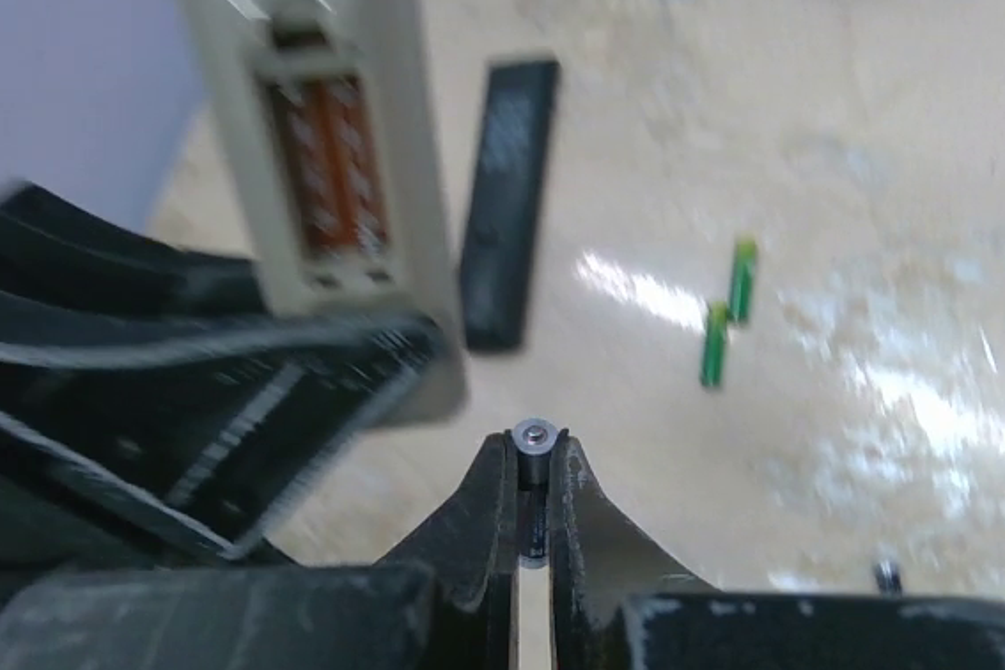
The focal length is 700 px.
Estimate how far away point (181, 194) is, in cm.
54.9
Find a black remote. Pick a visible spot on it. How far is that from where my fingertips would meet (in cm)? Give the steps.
Where the fingertips would meet: pixel (535, 452), depth ≈ 14.9 cm
Black remote: pixel (498, 250), depth ≈ 40.3 cm
Forward = object depth − fingertip depth = 40.3 − 14.9 = 25.4 cm
Right of the fingertips ≈ -2.3 cm
Down from the fingertips ≈ -8.6 cm
Straight-line distance = √(forward² + right² + down²) = √(25.4² + (-2.3)² + (-8.6)²) = 26.9 cm
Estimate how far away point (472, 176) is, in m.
0.44
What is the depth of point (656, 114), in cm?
39.7
